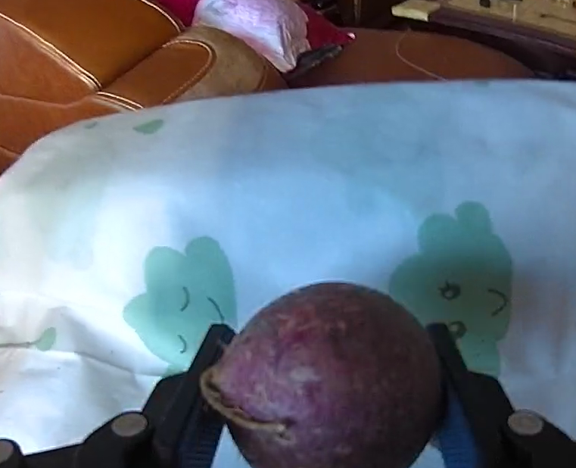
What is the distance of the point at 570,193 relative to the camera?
0.138 meters

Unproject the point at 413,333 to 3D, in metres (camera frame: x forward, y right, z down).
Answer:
(0.095, 0.026, 0.021)

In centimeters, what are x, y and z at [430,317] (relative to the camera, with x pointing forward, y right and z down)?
(15.7, 5.0, 3.0)

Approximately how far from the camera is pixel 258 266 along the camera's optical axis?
0.519 feet

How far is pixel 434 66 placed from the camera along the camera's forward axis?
44.69 inches

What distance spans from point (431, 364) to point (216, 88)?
0.821 metres

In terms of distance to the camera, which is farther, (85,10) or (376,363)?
(85,10)

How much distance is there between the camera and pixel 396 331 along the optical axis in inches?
3.64

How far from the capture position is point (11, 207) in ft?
0.569

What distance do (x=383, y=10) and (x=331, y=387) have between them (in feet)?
7.604

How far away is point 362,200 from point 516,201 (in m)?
0.052

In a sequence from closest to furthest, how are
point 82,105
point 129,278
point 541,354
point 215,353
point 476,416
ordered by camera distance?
point 476,416
point 215,353
point 541,354
point 129,278
point 82,105

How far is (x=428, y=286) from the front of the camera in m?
0.152

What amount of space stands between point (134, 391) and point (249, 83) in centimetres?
81.7

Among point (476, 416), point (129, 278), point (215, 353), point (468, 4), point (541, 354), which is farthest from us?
point (468, 4)

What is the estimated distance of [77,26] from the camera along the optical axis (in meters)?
0.823

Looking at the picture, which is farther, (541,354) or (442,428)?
(541,354)

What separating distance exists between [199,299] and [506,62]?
129.7 centimetres

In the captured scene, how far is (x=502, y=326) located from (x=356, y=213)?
0.217 ft

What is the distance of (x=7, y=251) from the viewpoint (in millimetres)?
178

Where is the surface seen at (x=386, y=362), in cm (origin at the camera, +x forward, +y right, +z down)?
(8.6, 1.9, 2.5)

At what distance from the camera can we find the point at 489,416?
80 mm

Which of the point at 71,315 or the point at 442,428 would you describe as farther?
the point at 71,315
